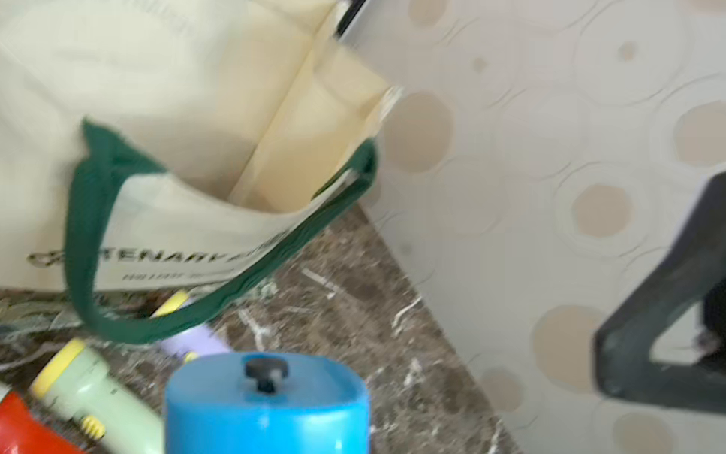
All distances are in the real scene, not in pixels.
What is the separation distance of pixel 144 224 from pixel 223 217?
3.7cm

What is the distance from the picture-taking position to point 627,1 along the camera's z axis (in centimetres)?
62.1

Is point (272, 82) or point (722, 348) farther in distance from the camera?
point (272, 82)

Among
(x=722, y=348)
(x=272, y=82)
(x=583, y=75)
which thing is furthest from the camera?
(x=583, y=75)

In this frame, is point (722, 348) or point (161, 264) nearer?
point (722, 348)

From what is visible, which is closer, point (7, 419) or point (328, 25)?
point (7, 419)

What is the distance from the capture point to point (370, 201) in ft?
2.687

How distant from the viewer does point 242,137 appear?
478mm

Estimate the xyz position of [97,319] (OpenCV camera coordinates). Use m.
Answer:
(-0.135, 0.044, 0.232)

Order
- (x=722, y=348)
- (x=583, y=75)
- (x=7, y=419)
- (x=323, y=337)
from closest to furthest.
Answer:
(x=722, y=348)
(x=7, y=419)
(x=323, y=337)
(x=583, y=75)

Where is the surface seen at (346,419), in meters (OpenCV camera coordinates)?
(-0.002, 0.022, 0.062)

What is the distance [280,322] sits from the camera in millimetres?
493

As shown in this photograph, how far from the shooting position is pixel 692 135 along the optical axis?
0.600 metres

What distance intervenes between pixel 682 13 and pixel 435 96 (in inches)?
10.29

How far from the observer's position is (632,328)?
0.434 ft

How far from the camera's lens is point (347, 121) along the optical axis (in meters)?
0.386

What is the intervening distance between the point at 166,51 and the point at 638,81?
0.492m

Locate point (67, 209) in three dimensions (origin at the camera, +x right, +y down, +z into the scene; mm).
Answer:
(-123, -7, 190)

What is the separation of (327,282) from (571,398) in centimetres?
34.2

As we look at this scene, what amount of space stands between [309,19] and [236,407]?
39.3 cm

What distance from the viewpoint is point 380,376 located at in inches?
21.47

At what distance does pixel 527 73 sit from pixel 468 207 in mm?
166

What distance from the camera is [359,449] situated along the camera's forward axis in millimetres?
64
